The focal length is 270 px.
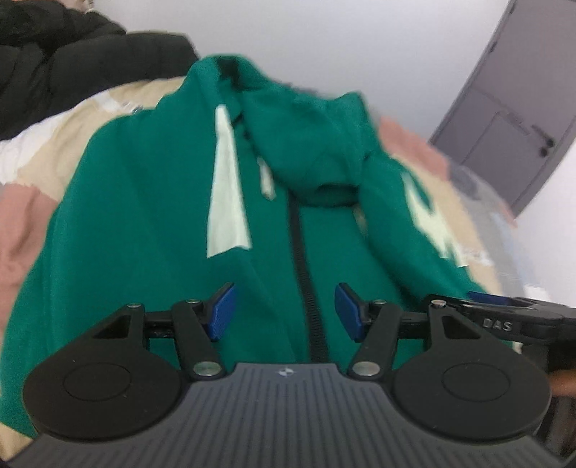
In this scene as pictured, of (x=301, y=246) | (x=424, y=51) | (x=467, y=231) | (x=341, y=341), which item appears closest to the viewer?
(x=341, y=341)

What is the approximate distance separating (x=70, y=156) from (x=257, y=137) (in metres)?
0.226

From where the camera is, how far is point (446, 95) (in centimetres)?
139.6

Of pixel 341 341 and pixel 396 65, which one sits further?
pixel 396 65

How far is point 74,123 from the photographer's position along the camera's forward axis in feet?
0.778

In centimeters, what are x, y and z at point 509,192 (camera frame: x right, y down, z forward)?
(113.6, -20.2, 102.4)

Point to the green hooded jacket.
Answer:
(151,223)

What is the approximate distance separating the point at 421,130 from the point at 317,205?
67.31 inches

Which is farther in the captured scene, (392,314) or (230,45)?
(230,45)

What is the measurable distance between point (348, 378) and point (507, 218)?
3.001 feet

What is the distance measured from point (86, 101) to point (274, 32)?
129.3cm

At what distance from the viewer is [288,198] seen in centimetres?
29.3

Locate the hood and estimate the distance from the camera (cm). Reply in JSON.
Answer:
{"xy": [316, 144], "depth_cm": 30.6}

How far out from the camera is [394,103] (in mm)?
1479

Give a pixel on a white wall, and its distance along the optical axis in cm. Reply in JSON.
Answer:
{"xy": [360, 46], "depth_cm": 122.8}

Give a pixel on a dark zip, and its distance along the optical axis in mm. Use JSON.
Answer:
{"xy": [306, 288], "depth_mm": 223}

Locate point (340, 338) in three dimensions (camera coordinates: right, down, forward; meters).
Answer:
(0.041, 0.085, 0.201)

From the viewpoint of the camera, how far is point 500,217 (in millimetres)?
615

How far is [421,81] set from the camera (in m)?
1.353

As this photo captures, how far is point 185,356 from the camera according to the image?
2.51 inches

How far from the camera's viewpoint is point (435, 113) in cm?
149.9

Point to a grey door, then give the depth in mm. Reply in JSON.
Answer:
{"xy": [504, 118], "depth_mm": 1061}
